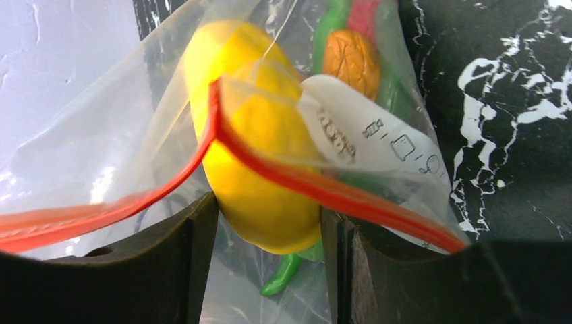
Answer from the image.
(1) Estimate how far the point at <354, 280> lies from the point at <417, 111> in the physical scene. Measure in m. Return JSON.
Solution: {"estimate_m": 0.138}
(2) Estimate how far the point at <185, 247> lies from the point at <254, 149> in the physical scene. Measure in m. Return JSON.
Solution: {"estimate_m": 0.044}
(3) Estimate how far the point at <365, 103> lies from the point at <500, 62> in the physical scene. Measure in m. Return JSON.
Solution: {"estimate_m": 0.089}
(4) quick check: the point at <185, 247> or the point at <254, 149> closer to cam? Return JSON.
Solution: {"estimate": "point at <185, 247>"}
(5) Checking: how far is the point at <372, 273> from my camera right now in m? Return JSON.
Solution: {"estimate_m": 0.069}
